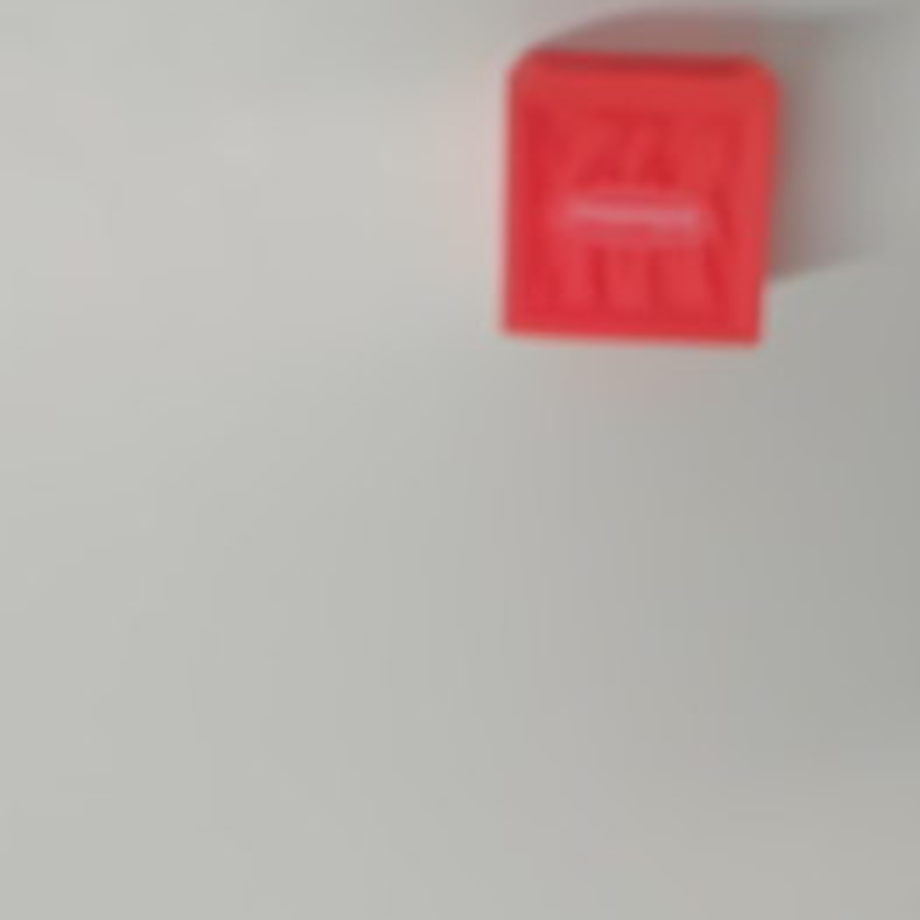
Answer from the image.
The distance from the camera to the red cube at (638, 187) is 14.0 in.
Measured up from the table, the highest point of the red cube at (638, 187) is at 2.1 in.
